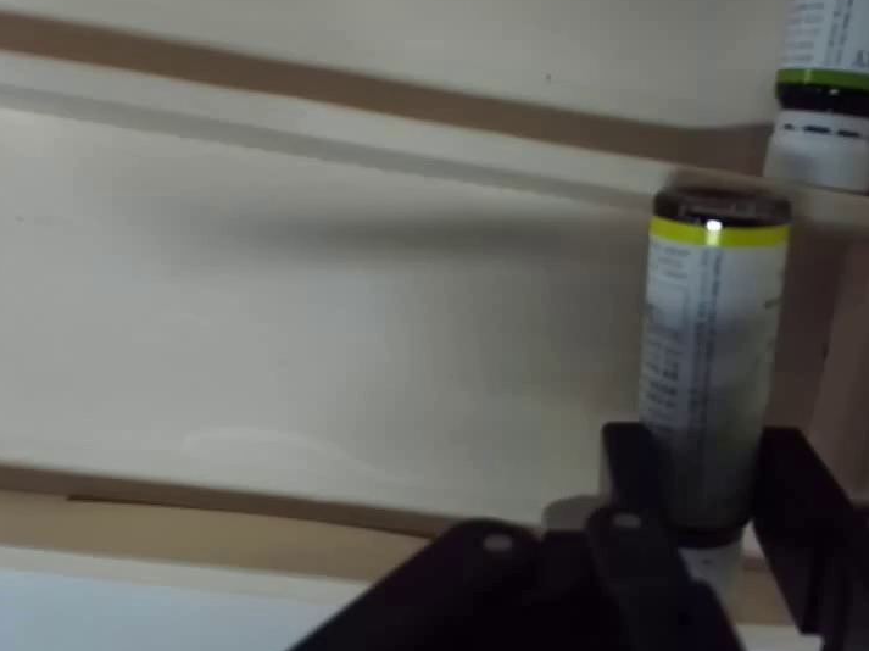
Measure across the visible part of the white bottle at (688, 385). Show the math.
Actual size ≈ 2.3 cm
Edges: (640, 381), (768, 394)
Size in pixels = √((768 - 640)² + (394 - 381)²) = 129 px
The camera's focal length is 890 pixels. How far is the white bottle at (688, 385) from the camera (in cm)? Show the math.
Distance from the camera = focal length · actual size / size in pixels = 890 · 2.3 / 129 = 15.9 cm
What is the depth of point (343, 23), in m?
0.18
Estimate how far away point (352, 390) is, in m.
0.20
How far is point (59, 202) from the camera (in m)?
0.18
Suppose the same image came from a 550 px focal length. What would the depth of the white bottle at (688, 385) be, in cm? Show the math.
Distance from the camera = focal length · actual size / size in pixels = 550 · 2.3 / 129 = 9.8 cm
